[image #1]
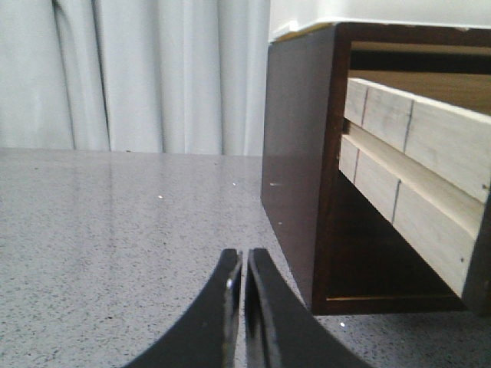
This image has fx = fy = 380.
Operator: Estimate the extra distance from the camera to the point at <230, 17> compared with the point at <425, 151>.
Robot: I'd say 54.6 cm.
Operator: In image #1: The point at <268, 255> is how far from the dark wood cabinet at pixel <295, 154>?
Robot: It comes to 23.8 cm.
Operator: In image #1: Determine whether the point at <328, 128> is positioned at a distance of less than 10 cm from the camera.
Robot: no
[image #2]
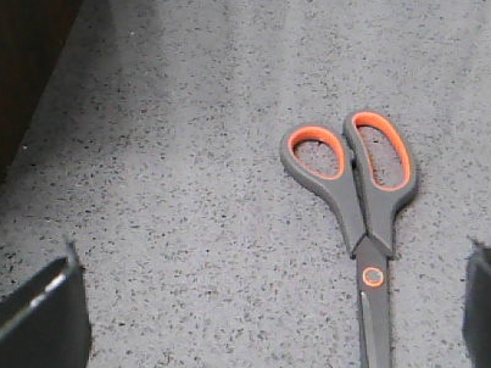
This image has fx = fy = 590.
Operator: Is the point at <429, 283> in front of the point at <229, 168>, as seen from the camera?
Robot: yes
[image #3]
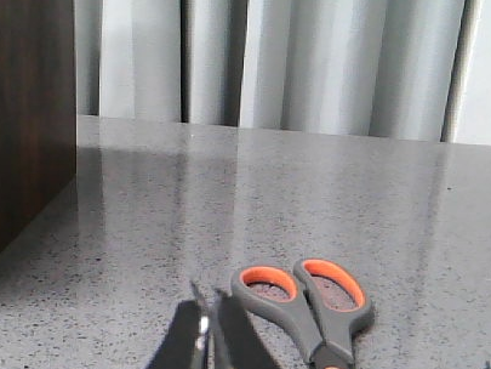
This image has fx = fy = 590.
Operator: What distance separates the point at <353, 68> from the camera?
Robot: 73.6 cm from the camera.
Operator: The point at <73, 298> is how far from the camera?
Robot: Maybe 33.4 cm.
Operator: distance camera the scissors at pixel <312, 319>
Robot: Roughly 31.5 cm from the viewpoint.
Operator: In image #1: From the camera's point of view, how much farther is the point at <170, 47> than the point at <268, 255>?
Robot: My estimate is 60.7 cm.
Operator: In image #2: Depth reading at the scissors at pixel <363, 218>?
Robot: It's about 31.6 cm away.
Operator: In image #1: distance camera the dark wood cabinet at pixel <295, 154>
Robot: Roughly 33.9 cm.
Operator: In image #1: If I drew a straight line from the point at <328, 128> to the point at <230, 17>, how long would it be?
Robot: Around 52.0 cm, point to point.
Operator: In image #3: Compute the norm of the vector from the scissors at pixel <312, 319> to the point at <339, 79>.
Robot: They're about 48.2 cm apart.
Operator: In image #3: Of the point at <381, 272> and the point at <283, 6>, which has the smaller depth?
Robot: Closer: the point at <381, 272>
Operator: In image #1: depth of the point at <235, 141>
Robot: Roughly 77.3 cm from the viewpoint.
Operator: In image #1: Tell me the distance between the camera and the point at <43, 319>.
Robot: Roughly 27.6 cm.
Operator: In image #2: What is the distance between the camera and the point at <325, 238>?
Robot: The point at <325, 238> sits about 31.8 cm away.
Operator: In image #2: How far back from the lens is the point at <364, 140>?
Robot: It's 36.3 cm away.
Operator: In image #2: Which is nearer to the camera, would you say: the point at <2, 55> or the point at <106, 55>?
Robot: Should be the point at <2, 55>.
